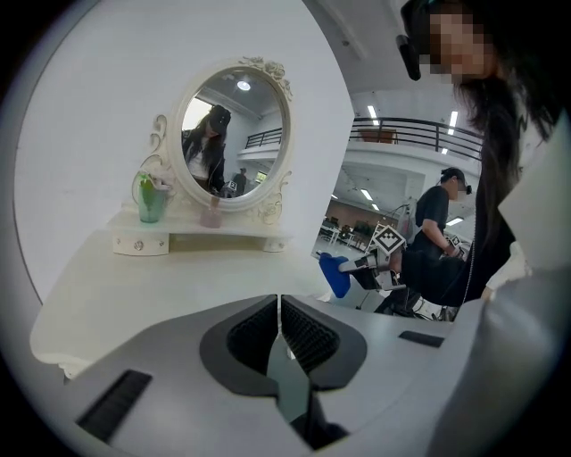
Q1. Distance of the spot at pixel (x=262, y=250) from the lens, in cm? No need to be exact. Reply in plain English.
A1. The distance between the lens and the spot at pixel (x=262, y=250) is 63 centimetres.

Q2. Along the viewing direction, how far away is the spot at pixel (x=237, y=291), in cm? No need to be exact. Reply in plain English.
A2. The distance from the camera to the spot at pixel (x=237, y=291) is 33 centimetres.

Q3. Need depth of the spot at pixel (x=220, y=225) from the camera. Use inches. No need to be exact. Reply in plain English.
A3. The spot at pixel (x=220, y=225) sits 19 inches from the camera.

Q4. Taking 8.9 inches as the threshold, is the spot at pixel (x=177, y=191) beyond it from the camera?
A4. Yes.

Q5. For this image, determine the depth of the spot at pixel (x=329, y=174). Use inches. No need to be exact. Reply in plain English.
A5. The camera sees the spot at pixel (x=329, y=174) at a depth of 39 inches.

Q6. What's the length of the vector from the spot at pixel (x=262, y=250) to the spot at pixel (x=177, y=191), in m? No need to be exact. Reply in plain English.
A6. The direct distance between the spot at pixel (x=262, y=250) and the spot at pixel (x=177, y=191) works out to 0.43 metres.

